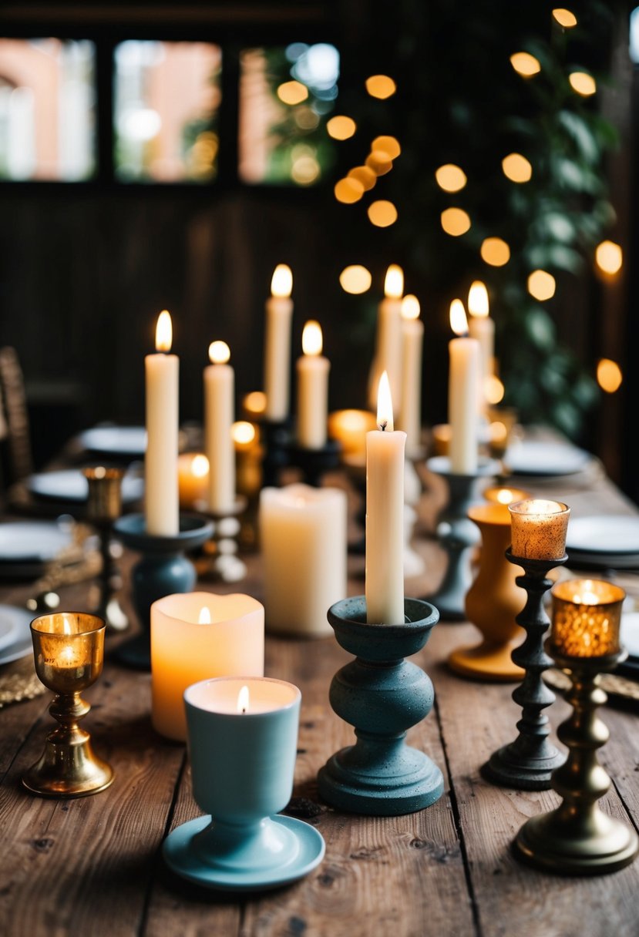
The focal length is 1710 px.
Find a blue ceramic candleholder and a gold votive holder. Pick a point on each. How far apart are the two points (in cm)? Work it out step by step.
Blue ceramic candleholder: pixel (381, 714), depth ≈ 100.4 cm
Gold votive holder: pixel (68, 707), depth ≈ 102.8 cm
Difference across the image ≈ 18.8 cm
Depth difference = 102.8 − 100.4 = 2.4 cm
Straight-line distance = √(difference across the image² + depth difference²) = √(18.8² + 2.4²) = 19.0 cm
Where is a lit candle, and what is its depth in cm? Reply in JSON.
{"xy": [386, 516], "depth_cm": 99.8}
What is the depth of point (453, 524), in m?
1.38
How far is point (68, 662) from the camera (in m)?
1.01
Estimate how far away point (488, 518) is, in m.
1.20
